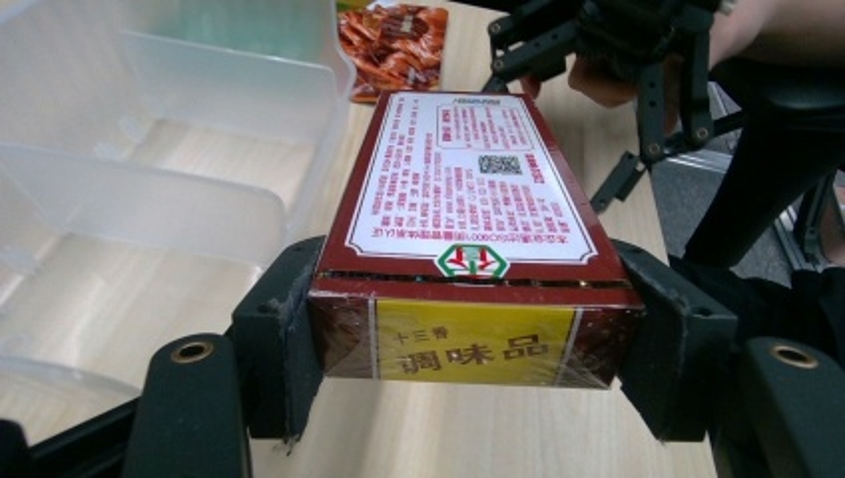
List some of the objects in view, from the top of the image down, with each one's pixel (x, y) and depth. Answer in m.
1. red food packet: [397, 46], 0.367 m
2. black chair: [792, 142], 0.368 m
3. clear plastic container: [156, 156], 0.272 m

